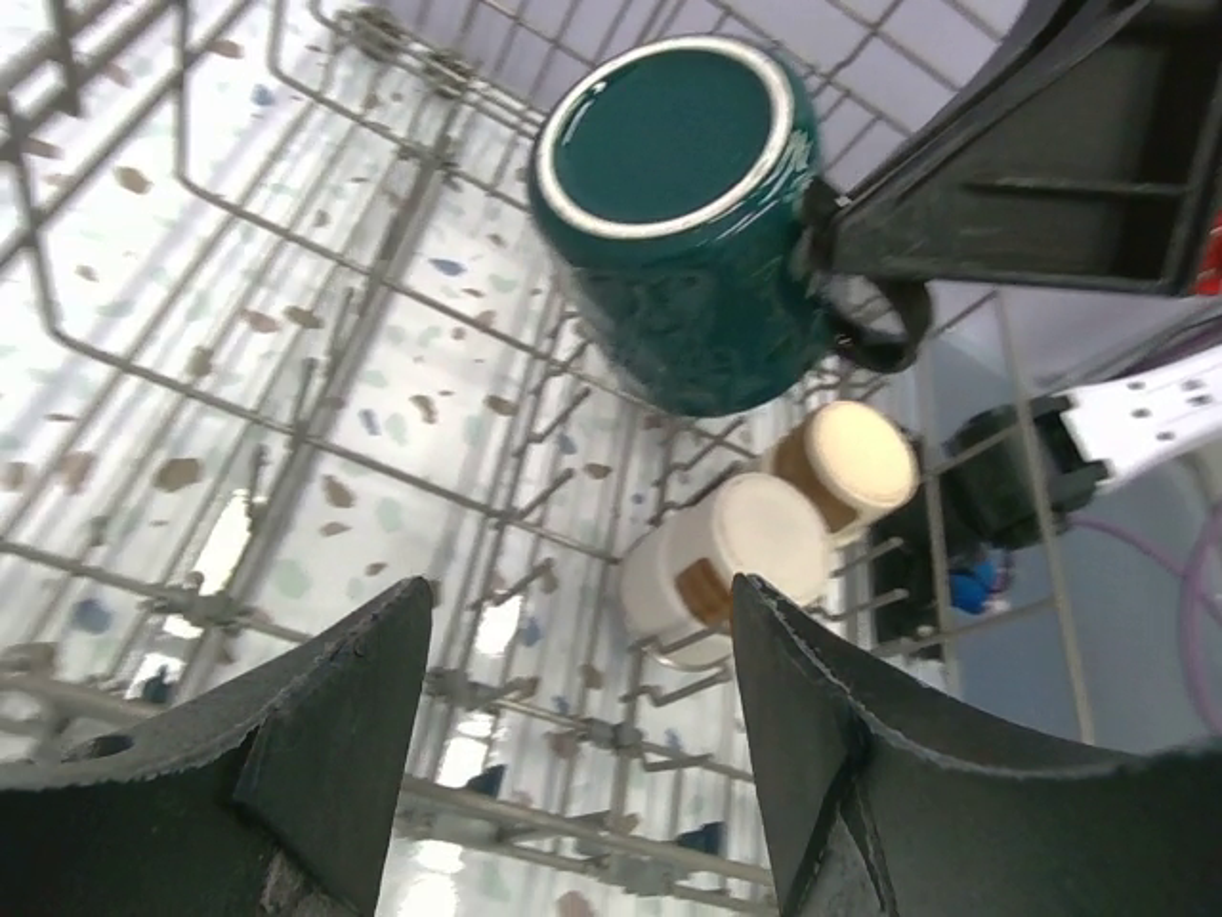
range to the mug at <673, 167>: 19 cm
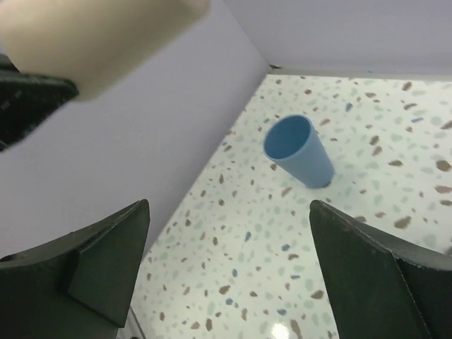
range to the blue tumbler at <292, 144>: 50 cm
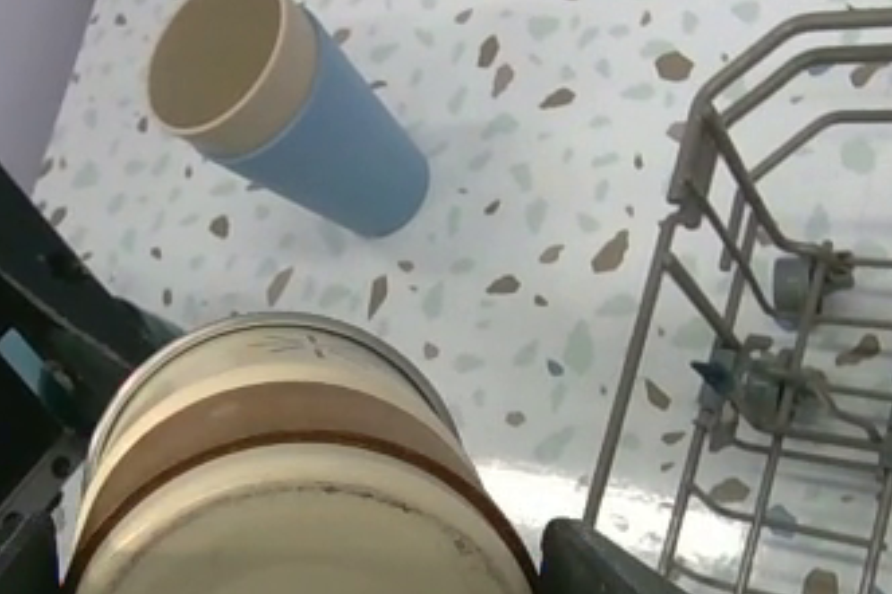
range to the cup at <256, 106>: 48 cm
